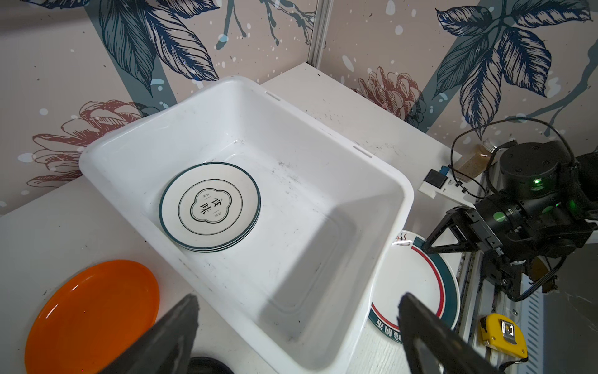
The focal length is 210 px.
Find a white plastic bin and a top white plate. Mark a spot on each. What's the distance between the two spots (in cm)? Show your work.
White plastic bin: at (287, 285), depth ≈ 37.3 cm
Top white plate: at (210, 201), depth ≈ 42.6 cm
Offset in the image plane ≈ 20.7 cm
Depth offset = 42.6 − 37.3 = 5.3 cm
Straight-line distance = √(offset in the image plane² + depth offset²) = √(20.7² + 5.3²) = 21.4 cm
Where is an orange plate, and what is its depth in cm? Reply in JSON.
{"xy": [100, 310], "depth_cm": 30.9}
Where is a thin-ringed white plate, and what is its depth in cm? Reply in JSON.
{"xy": [418, 273], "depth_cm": 40.0}
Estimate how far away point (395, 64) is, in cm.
69.2
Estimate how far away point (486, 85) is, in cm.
57.6
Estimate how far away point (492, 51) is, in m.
0.532
